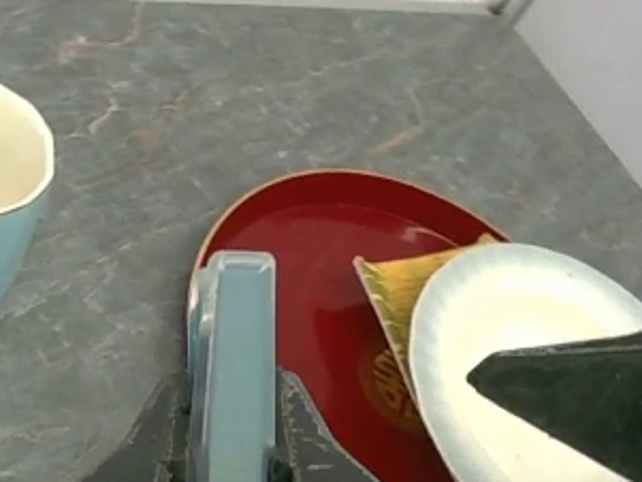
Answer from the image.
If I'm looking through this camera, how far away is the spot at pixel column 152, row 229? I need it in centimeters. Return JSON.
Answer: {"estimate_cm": 50.1}
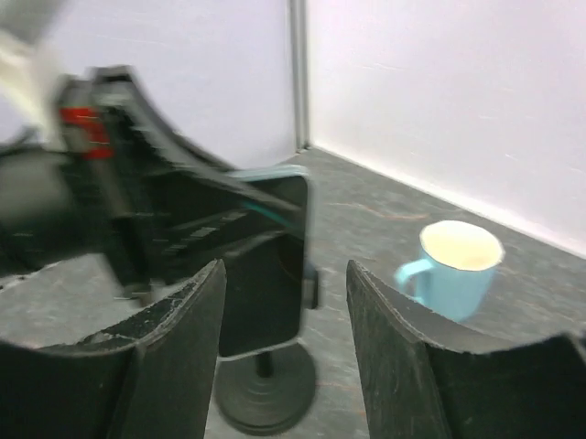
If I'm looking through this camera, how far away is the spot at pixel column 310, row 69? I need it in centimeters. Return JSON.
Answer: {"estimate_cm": 80.9}
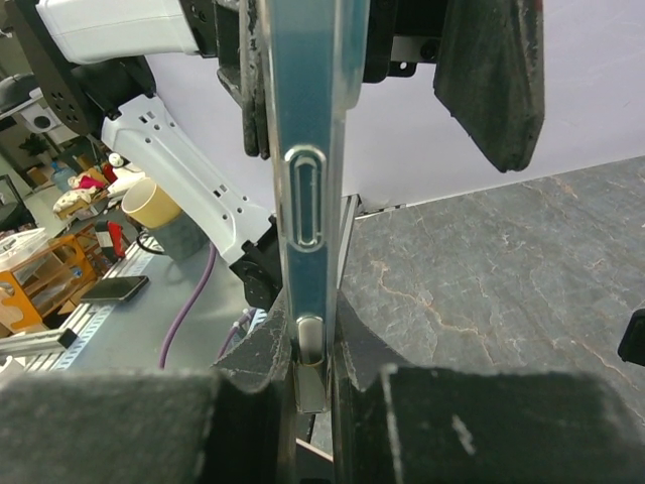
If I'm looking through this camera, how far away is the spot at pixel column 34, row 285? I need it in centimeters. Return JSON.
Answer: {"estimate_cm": 222.8}
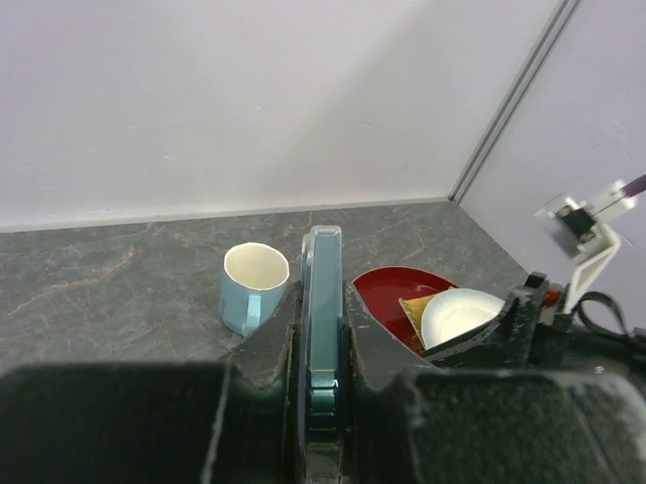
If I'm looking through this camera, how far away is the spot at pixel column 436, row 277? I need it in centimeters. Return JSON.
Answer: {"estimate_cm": 71.7}
